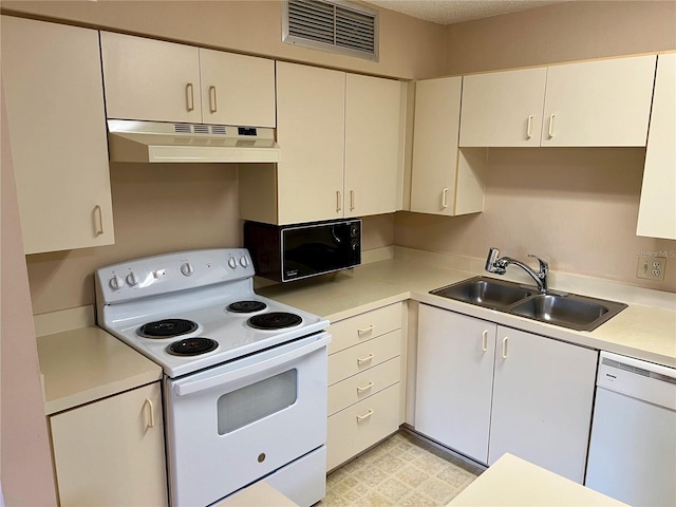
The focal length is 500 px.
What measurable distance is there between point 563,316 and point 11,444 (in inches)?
94.8

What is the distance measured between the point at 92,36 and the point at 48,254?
2.74 ft

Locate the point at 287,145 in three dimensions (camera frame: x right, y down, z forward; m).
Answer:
(-0.23, -0.49, 2.26)

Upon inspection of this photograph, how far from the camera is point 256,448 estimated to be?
1.94 meters

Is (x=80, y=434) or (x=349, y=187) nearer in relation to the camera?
(x=80, y=434)

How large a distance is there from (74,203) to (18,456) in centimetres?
100

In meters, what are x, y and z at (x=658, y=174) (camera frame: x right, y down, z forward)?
(1.31, -0.32, 2.03)

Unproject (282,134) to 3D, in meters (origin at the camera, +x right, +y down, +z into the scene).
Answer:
(-0.25, -0.54, 2.23)

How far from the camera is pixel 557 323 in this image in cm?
215

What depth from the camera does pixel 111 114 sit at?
68.9 inches

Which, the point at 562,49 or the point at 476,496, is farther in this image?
the point at 562,49

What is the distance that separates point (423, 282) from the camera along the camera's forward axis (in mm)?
2787

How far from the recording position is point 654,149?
6.66 ft

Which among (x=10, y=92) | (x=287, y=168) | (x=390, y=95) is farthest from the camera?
(x=390, y=95)

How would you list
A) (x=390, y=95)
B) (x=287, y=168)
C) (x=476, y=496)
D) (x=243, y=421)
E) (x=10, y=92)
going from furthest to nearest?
(x=390, y=95) > (x=287, y=168) > (x=243, y=421) > (x=10, y=92) > (x=476, y=496)

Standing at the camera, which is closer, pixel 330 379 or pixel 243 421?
pixel 243 421

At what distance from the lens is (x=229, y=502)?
46.3 inches

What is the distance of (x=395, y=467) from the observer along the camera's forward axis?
2.58 metres

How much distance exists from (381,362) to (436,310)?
0.39 metres

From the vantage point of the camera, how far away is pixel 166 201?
7.33ft

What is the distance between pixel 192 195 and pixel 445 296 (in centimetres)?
135

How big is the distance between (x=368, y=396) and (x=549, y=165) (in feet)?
5.08

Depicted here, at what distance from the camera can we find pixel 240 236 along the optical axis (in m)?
2.54
